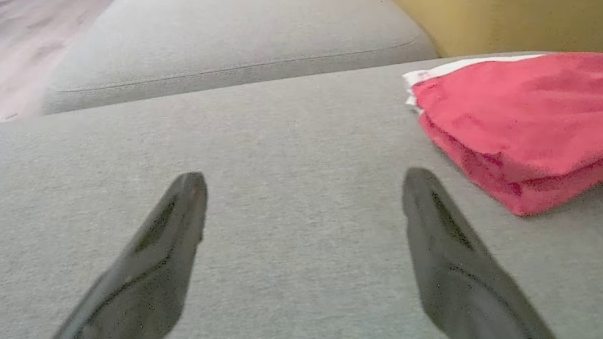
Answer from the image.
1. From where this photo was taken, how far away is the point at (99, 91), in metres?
0.619
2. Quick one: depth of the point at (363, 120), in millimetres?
365
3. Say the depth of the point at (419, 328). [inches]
8.4
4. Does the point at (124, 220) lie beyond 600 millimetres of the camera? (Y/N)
N
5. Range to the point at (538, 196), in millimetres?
257
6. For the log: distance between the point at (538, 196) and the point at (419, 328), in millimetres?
101
